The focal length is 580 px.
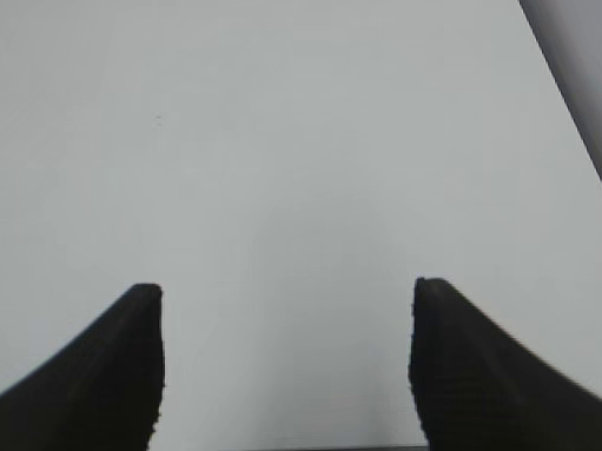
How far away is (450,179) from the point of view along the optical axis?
1.441ft

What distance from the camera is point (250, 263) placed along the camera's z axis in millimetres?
393

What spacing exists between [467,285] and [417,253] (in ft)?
0.126

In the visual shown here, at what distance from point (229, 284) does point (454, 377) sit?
0.296m

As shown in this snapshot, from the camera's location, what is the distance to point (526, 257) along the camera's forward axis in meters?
0.403

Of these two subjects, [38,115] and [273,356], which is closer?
[273,356]

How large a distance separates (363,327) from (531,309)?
111 mm

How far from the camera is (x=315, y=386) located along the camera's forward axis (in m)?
0.348

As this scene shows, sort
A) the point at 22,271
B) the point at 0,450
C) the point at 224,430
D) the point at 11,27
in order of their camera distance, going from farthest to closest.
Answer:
the point at 11,27, the point at 22,271, the point at 224,430, the point at 0,450

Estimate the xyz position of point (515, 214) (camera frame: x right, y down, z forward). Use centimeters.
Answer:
(15.6, -0.8, 42.3)

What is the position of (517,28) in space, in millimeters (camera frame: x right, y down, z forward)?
(204, -186, 544)

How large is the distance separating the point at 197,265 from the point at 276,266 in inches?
2.09

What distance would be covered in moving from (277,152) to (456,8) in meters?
0.253

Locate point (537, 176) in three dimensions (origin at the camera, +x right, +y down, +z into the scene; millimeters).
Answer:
(181, -38, 444)

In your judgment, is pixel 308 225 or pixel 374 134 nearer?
pixel 308 225

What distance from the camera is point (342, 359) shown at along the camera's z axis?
14.07 inches

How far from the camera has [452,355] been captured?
3.79 inches

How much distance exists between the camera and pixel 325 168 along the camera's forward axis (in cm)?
44.1

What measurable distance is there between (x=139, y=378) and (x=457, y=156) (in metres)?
0.391

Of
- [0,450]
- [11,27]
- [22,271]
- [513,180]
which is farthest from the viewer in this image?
[11,27]

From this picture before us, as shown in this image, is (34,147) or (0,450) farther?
(34,147)

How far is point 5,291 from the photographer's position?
375mm

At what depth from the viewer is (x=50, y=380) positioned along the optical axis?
8.2 centimetres
